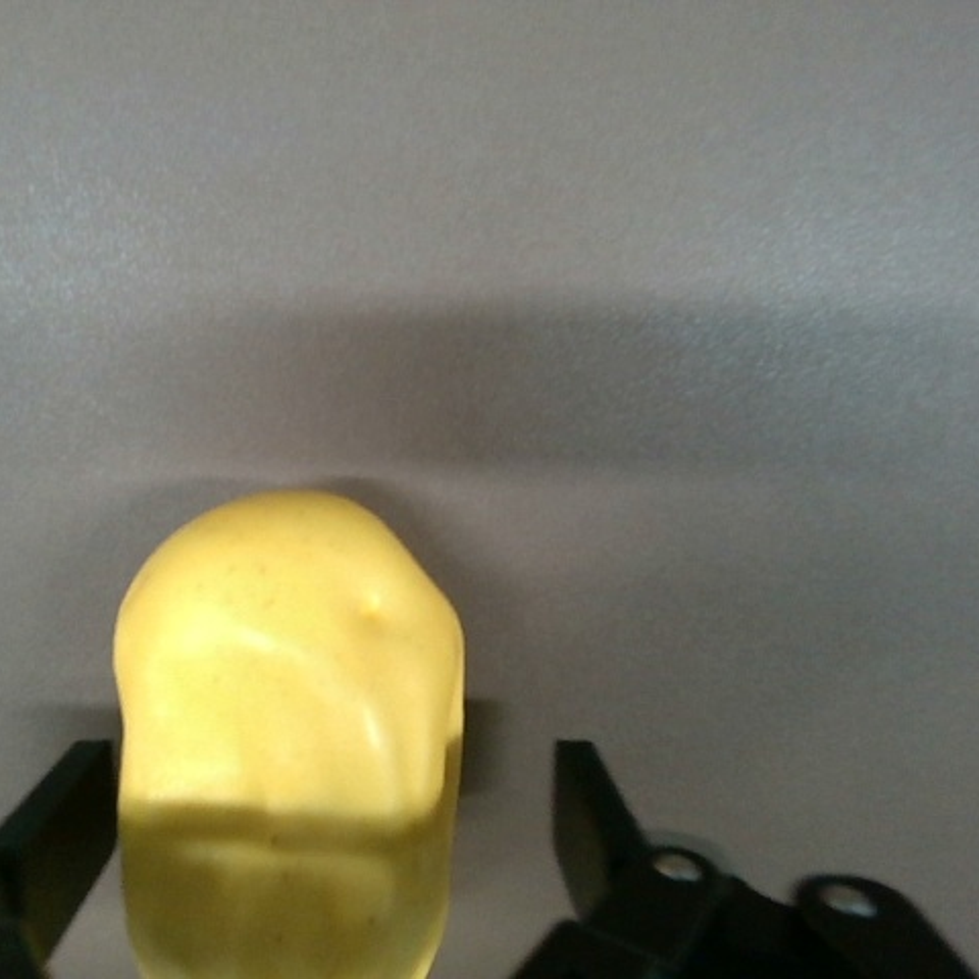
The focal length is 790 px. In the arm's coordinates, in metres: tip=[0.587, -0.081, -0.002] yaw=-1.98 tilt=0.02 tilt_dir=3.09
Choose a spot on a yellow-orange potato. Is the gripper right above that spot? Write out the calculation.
Yellow-orange potato: pixel (288, 674)
Going straight down, the gripper lands at: (335, 797)
Error right in the image ≈ -0.005 m
Error up in the image ≈ 0.041 m
Image right, in the arm's axes = (cos(yaw), sin(yaw)) = (cos(-1.98), sin(-1.98)) = (-0.398, -0.917)
Image up, in the arm's axes = (-sin(yaw), cos(yaw)) = (0.917, -0.398)
Move = error right · image right + error up · image up = -0.005 · (-0.398, -0.917) + 0.041 · (0.917, -0.398) = (0.040, -0.012) m
New position = tip + move = (0.587, -0.081) + (0.040, -0.012) = (0.627, -0.093) m
Length of the move = √(0.040² + (-0.012)²) = 0.042 m
Lined up (within 0.02 m)? 0.042 ≥ 0.02, so no
